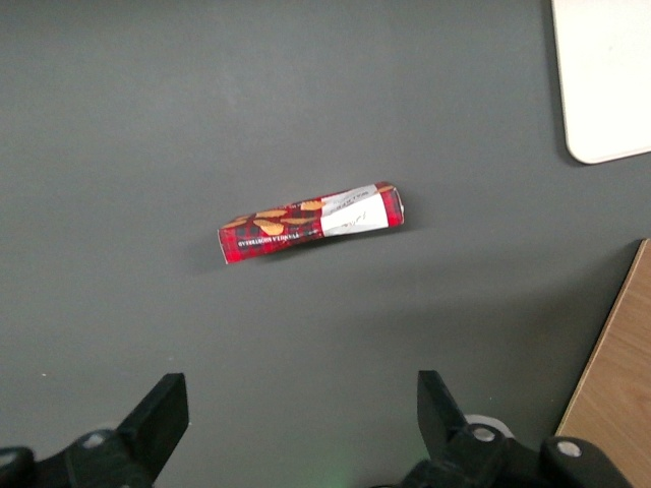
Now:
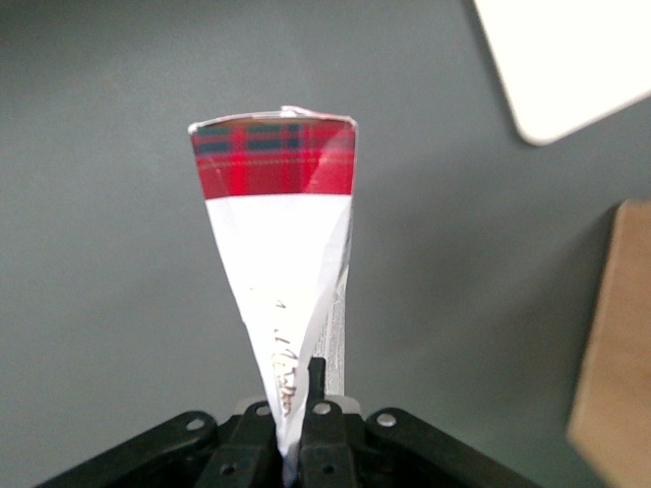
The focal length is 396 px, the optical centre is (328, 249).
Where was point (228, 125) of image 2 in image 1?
moved
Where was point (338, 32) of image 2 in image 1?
[426, 20]
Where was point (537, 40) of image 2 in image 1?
[601, 71]
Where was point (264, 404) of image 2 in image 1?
on the gripper
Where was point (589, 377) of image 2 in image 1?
[576, 397]
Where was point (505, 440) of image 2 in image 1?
hidden
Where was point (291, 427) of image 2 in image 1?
moved
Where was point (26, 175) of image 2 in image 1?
[118, 77]
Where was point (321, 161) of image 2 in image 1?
moved
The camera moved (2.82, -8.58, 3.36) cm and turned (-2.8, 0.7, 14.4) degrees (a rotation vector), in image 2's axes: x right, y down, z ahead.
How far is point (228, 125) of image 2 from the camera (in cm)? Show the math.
In image 1: it moved, so can't triangulate
Depth ≈ 10.4 cm
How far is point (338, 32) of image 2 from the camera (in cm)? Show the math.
In image 1: (426, 20)
Lens distortion: small
With the camera's turn undone = (426, 20) rotated by (2.8, -0.7, -14.4) degrees = (360, -23)
Parallax in y = -23 - 32 = -55 px
Pixels from centre = -23 - 249 = -272 px
Depth = (focal length · move down - pixels from centre · move ahead) / parallax = (396 · (-8.58) - (-272) · 3.36) / (-55) = (-3397.68 - (-913.92)) / (-55) = -2483.76 / (-55) = 45.2 cm
